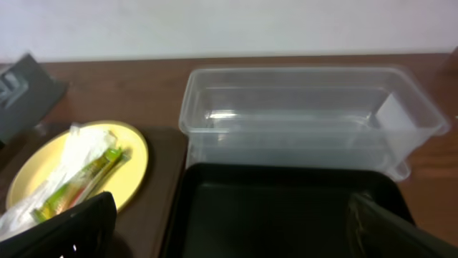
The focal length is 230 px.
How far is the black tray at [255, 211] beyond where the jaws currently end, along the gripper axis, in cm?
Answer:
16.2 cm.
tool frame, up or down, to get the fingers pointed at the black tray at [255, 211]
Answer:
Down.
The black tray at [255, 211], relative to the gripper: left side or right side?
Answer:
Right.
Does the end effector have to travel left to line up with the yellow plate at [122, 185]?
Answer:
Yes.
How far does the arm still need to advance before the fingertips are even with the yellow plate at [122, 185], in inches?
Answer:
7.7 in.
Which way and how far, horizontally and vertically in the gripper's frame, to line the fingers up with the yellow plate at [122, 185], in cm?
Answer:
15.2 cm to the left, 14.1 cm down.
